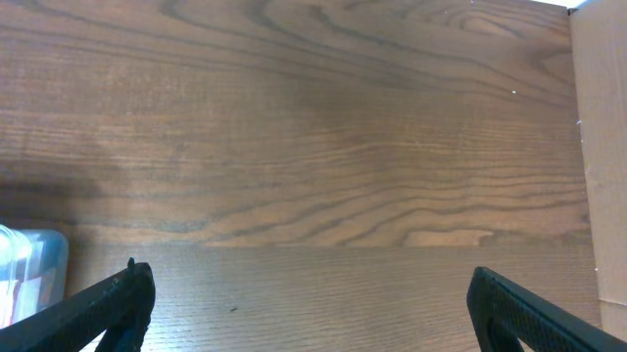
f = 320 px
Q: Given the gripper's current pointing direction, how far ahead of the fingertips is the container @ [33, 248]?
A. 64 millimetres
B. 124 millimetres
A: B
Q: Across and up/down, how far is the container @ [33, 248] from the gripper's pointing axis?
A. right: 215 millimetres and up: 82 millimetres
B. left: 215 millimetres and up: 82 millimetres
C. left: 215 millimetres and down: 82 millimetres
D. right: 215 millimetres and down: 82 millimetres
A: C
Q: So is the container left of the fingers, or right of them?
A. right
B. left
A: B
